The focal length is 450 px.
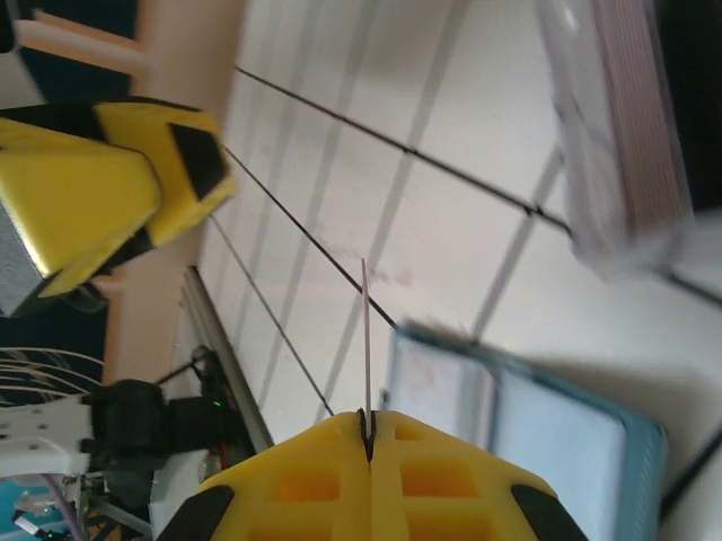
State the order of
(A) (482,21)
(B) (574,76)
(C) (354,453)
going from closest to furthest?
(C) (354,453)
(B) (574,76)
(A) (482,21)

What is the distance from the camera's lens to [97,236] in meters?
0.124

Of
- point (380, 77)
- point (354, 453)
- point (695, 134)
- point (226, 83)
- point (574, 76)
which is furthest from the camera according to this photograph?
point (226, 83)

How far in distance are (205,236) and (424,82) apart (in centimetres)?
49.5

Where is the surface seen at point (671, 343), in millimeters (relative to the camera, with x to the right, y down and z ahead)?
(107, 23, 152)

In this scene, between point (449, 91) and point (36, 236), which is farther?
point (449, 91)

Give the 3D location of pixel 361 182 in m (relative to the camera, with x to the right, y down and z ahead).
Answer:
(0.001, -0.067, 0.319)

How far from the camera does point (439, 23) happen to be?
0.844 feet

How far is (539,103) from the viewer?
7.85 inches

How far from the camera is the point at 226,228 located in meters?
0.586

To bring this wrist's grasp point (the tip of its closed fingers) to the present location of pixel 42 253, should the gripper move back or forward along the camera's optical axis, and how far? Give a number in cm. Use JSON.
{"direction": "forward", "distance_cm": 2.6}

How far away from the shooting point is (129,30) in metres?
0.568

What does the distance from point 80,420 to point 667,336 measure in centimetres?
48.8

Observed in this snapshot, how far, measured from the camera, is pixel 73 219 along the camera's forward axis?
0.395 feet

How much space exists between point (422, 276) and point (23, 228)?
191 mm

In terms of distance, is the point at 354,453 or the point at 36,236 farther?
the point at 36,236

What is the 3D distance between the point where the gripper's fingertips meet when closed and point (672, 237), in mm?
90

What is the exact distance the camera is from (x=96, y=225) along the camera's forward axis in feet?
0.403

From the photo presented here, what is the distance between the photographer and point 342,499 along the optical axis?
0.197 feet

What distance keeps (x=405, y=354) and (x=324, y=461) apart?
19.2cm

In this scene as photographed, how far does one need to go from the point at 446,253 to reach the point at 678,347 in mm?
119

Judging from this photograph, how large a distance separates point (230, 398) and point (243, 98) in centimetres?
36.3

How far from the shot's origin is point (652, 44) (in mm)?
111

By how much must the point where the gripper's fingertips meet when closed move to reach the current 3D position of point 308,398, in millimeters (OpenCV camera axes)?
(-46, 69, 279)

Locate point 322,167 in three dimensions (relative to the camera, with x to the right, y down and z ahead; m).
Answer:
(-0.032, -0.089, 0.369)

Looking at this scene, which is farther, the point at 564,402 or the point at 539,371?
the point at 539,371

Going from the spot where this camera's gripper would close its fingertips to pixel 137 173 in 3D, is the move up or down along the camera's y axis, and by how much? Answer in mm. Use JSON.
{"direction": "up", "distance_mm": 63}
